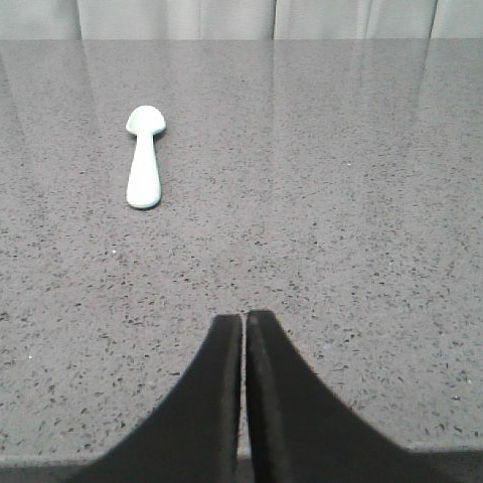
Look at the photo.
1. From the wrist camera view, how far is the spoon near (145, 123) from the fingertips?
Roughly 12.7in
